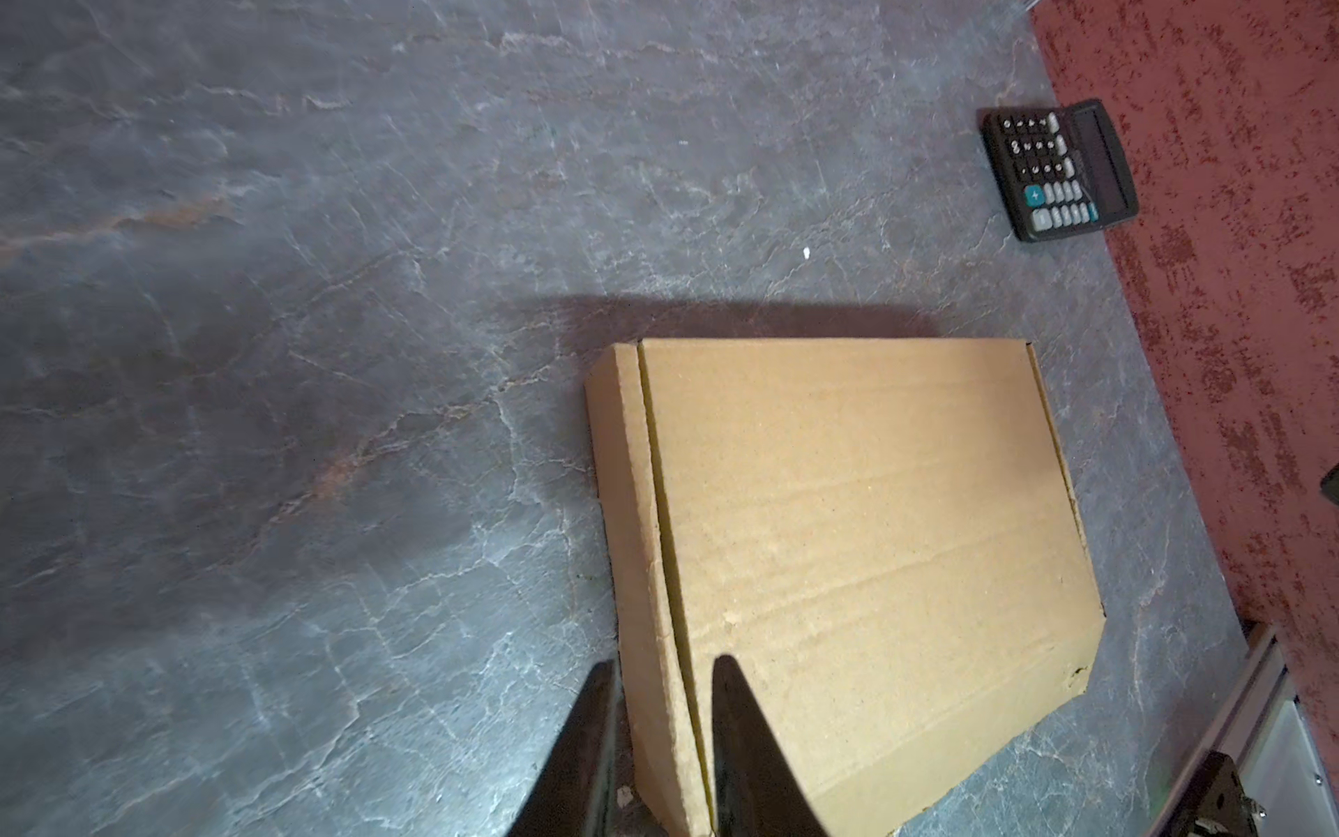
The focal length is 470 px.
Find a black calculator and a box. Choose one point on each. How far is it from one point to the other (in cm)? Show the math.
Black calculator: at (1057, 158), depth ≈ 43.8 cm
Box: at (844, 527), depth ≈ 20.0 cm
Difference across the image ≈ 39.5 cm
Depth difference = 43.8 − 20.0 = 23.8 cm
Distance = √(difference across the image² + depth difference²) = √(39.5² + 23.8²) = 46.1 cm
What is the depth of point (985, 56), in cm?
46.6
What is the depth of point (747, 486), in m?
0.183
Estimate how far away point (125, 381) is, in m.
0.150
